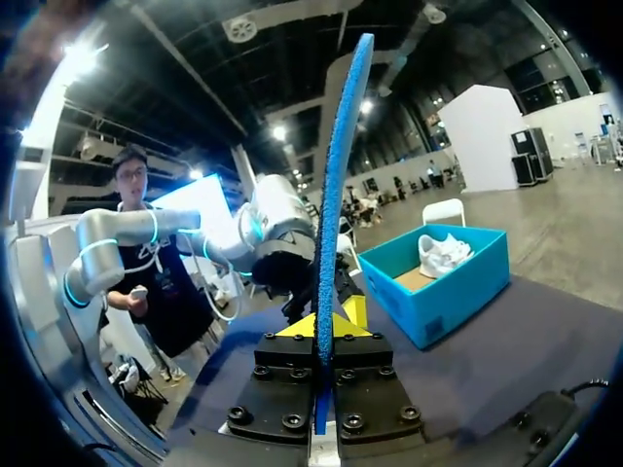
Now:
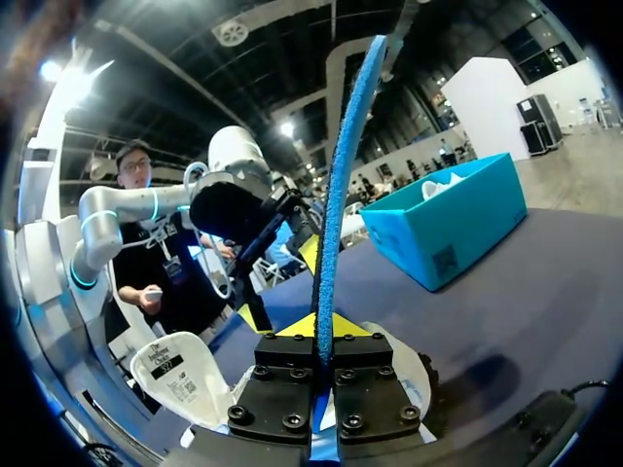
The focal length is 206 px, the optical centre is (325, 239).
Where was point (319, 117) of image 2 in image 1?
[313, 124]
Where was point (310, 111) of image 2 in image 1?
[304, 117]
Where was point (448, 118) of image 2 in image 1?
[440, 138]
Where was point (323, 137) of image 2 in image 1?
[314, 144]
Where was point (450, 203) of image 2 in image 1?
[447, 285]
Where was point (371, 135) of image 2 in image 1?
[361, 148]
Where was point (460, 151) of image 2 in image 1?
[449, 173]
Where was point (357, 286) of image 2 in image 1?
hidden
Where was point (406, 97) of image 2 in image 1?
[401, 114]
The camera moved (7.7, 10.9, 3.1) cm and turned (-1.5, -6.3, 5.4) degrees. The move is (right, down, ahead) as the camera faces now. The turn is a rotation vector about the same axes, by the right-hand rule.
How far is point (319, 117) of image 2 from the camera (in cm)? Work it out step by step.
Match in image 1: (313, 124)
Lens distortion: too large to triangulate
Depth ≈ 645.3 cm
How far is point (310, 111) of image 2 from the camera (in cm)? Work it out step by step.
Match in image 1: (304, 117)
Lens distortion: too large to triangulate
Depth ≈ 590.0 cm
